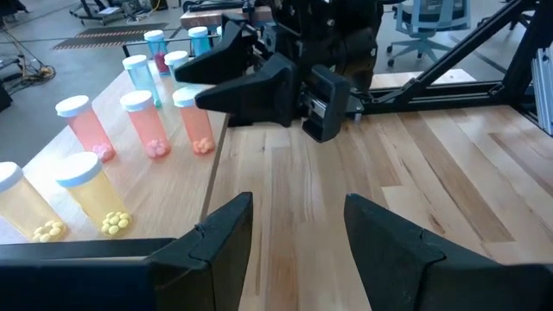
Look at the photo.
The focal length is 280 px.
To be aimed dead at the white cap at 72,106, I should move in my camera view up.
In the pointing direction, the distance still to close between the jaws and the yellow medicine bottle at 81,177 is 5.7 cm.
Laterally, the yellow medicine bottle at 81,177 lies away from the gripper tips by 12.9 cm left.
